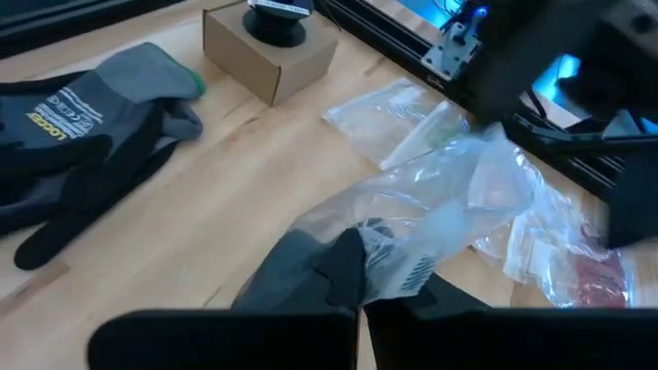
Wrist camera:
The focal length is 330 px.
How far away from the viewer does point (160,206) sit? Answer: 10.2 inches
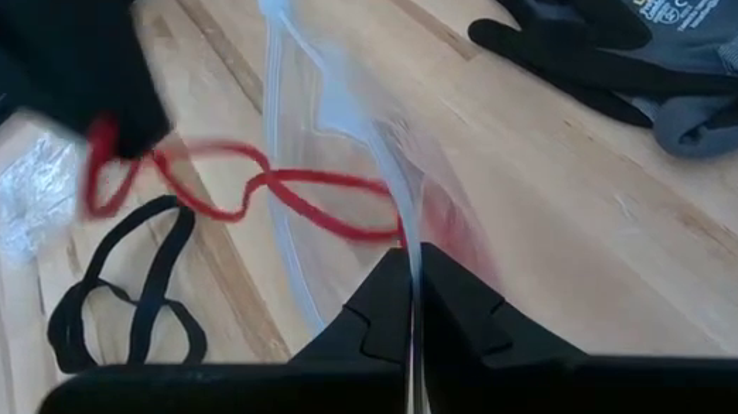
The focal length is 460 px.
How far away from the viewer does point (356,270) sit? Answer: 11.3 inches
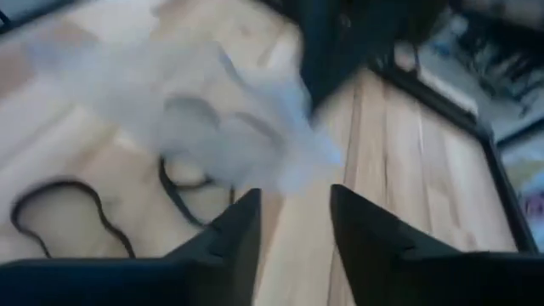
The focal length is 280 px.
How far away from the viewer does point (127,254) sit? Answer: 8.3 inches
